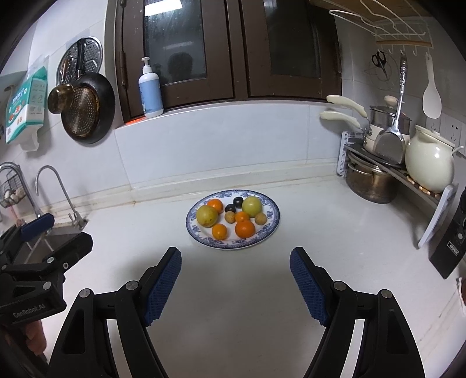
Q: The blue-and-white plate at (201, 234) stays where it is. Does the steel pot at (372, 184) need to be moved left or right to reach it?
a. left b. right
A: a. left
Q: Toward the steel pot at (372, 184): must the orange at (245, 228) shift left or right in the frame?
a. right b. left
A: a. right
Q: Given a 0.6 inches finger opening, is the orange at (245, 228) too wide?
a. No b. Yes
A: b. Yes
